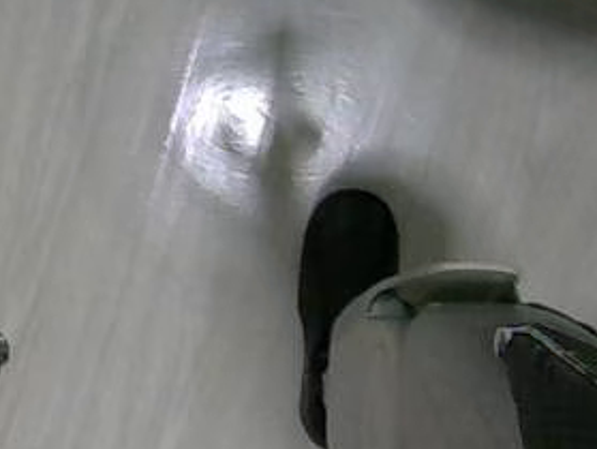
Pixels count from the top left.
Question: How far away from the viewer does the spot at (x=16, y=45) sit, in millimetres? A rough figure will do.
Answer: About 674mm.

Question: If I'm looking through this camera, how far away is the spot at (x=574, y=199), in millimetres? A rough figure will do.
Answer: Around 711mm.

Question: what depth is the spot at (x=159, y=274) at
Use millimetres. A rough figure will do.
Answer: I'd say 702mm.

